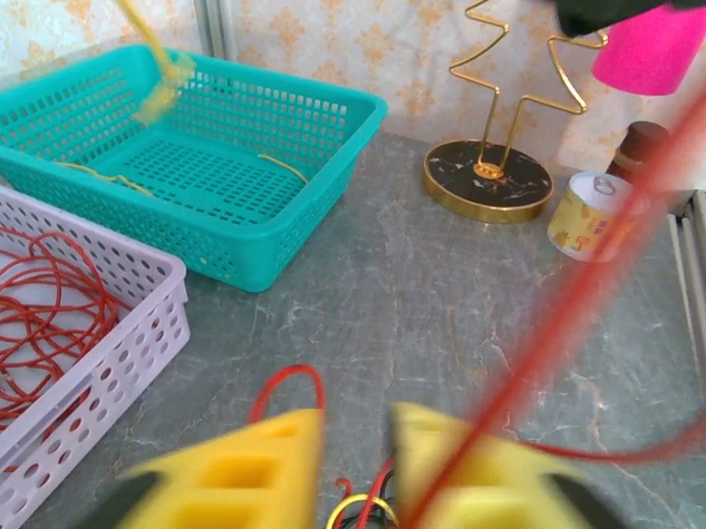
### What's the distance to the surface at column 670, row 76 from the camera position? (in millimeters) Just the number.
410

### Depth to the surface at column 466, row 393, please. (in millimeters) Just the number.
336

### Camera distance of the surface at column 108, row 361? (in millimeters) Just the number.
266

### Estimate depth: the surface at column 272, row 105. (in millimeters) Just the number.
509

